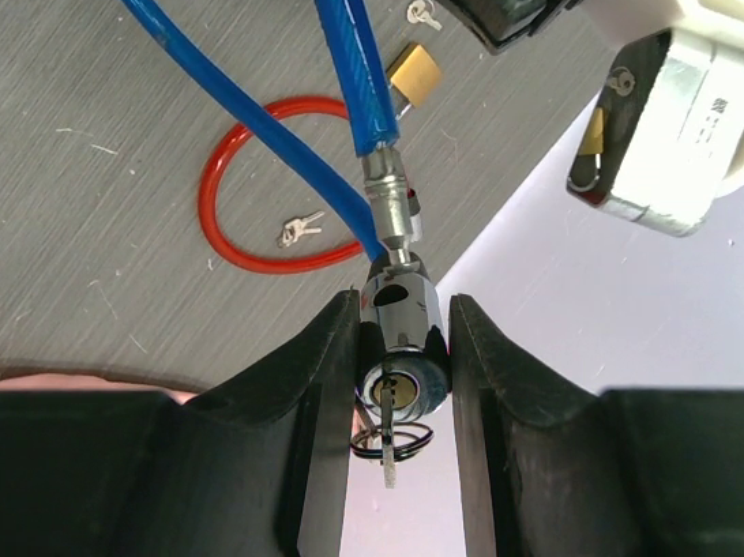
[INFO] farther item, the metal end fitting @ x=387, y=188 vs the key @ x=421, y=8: the key
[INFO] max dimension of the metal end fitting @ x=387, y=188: 1.3 inches
